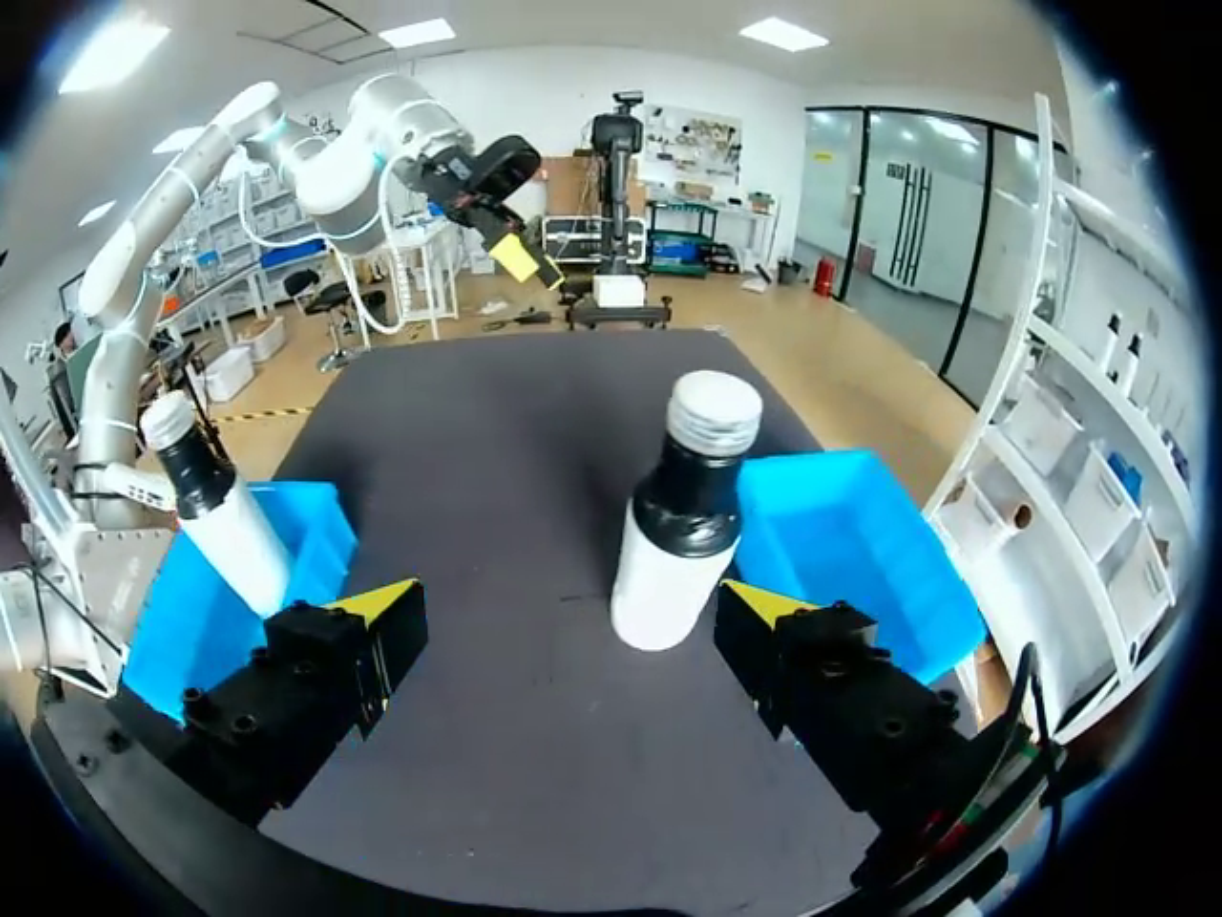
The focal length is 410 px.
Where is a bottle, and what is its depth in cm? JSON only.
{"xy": [680, 524], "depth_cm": 18.7}
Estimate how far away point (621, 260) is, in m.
2.40
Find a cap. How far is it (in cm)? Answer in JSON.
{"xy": [715, 409], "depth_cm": 15.9}
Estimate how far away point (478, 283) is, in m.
3.38
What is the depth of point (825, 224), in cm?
350.6
